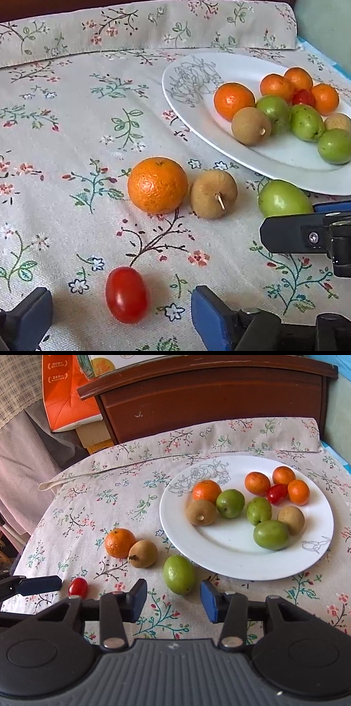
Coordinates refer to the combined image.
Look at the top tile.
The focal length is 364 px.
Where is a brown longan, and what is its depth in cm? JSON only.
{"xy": [213, 193], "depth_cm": 19.4}
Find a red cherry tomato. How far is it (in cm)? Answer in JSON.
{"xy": [127, 294], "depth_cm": 15.7}
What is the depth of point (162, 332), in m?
0.16
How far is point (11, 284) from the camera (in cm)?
17.0
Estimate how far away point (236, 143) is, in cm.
24.0
